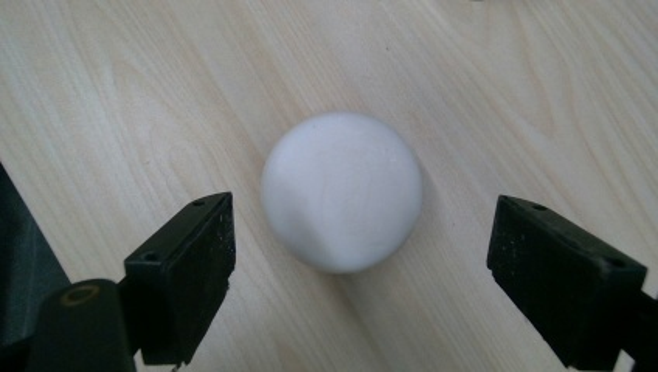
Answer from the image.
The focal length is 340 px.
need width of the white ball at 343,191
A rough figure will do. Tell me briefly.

About 6 centimeters, judging by the image.

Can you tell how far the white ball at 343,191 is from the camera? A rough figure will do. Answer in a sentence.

It's roughly 13 centimeters from the lens.

